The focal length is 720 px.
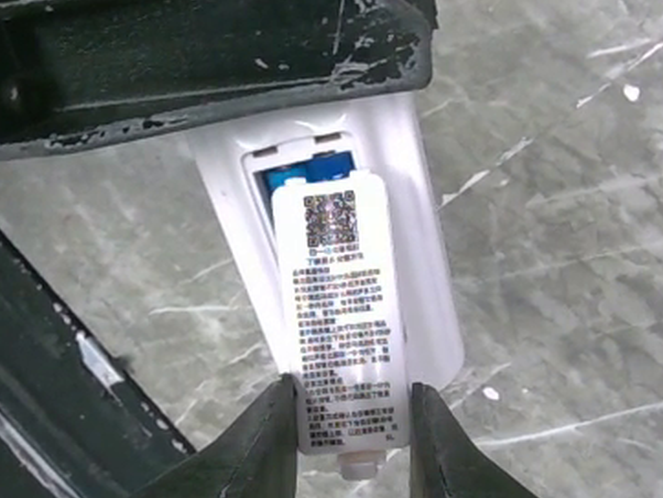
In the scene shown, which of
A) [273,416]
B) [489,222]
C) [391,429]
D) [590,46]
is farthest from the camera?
[489,222]

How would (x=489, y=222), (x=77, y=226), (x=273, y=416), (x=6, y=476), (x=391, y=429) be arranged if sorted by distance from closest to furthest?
1. (x=273, y=416)
2. (x=391, y=429)
3. (x=489, y=222)
4. (x=77, y=226)
5. (x=6, y=476)

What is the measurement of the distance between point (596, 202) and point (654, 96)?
0.048 m

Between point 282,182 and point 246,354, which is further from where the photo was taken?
point 246,354

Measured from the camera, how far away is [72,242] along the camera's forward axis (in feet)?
1.100

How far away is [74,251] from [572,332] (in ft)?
0.748

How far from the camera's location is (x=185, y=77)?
13.5 cm

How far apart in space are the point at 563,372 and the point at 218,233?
0.167 m

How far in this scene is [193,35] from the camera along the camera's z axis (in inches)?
5.20

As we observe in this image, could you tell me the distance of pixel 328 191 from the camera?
147 mm

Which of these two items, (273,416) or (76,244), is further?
(76,244)

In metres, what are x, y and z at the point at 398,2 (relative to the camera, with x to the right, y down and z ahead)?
(0.012, -0.043, 0.130)

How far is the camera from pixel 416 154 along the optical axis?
0.505 ft

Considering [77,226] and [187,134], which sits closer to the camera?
[187,134]

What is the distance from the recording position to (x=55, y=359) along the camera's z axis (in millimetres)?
348

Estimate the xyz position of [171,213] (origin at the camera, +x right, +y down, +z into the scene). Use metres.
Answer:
(-0.070, -0.015, 0.326)

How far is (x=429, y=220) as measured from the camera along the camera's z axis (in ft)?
0.528

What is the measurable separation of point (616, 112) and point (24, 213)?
26.1cm

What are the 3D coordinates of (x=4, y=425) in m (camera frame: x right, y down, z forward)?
(-0.161, 0.087, 0.358)

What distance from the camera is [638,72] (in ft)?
0.940

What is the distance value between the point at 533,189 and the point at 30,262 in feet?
0.751

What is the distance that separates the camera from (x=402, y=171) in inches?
6.09
